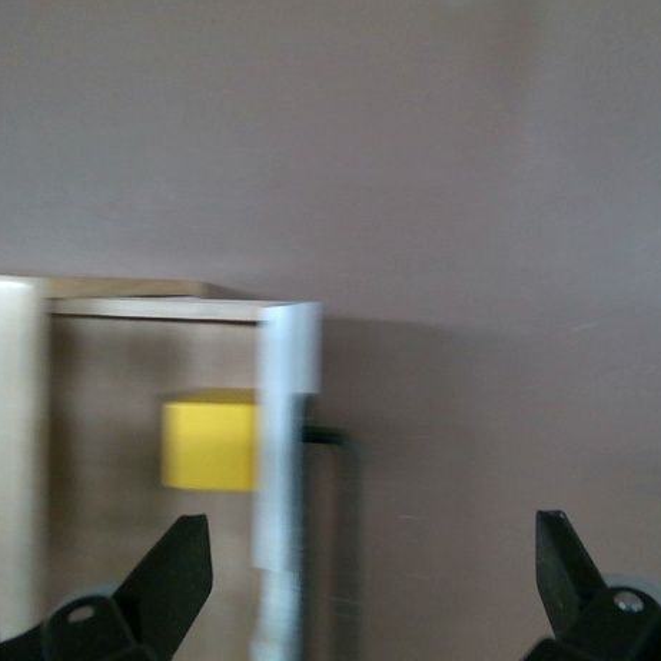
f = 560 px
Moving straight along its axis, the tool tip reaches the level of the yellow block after 0.13 metres.
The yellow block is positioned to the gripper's left.
